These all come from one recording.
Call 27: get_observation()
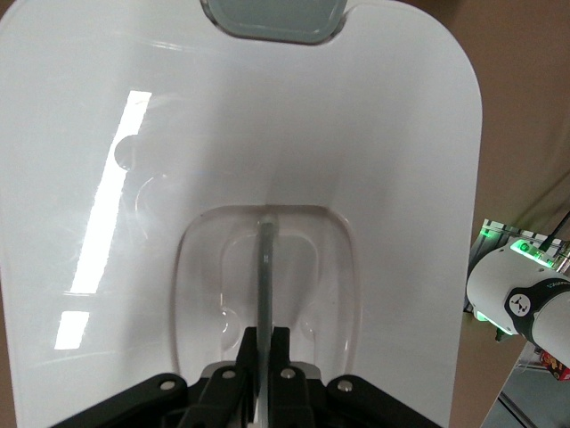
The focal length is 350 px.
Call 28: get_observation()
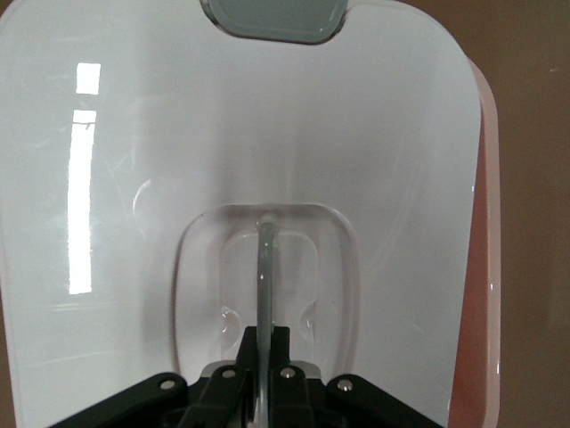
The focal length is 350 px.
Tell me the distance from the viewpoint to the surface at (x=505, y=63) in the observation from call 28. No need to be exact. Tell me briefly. 42 cm.
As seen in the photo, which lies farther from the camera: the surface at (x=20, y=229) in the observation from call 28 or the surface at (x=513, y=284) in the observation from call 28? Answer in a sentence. The surface at (x=513, y=284) in the observation from call 28, it's more distant.
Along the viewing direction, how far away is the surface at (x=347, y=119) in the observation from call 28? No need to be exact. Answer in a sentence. The camera is 18 cm from the surface at (x=347, y=119) in the observation from call 28.
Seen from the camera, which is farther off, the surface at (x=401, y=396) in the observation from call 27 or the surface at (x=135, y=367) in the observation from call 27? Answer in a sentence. The surface at (x=401, y=396) in the observation from call 27 is the more distant one.
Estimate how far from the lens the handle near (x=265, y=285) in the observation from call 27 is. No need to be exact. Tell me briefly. 16 cm or so.
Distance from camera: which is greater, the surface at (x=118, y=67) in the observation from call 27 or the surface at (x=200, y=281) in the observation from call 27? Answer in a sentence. The surface at (x=200, y=281) in the observation from call 27 is the farther one.
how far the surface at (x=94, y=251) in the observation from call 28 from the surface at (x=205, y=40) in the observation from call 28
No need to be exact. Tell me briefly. Close to 11 cm.
